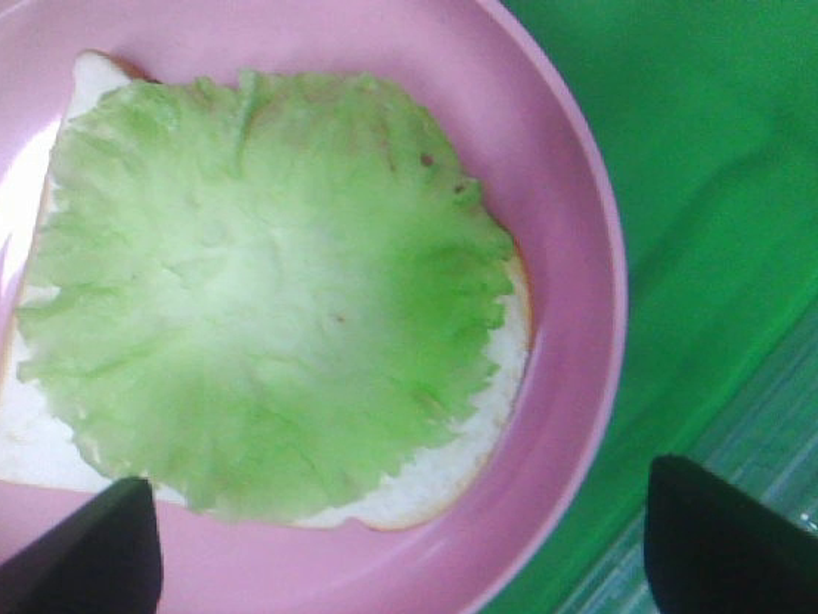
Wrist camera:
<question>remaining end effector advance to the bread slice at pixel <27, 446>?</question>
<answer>6.2 centimetres.</answer>
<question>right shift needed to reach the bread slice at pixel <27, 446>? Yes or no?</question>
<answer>No.</answer>
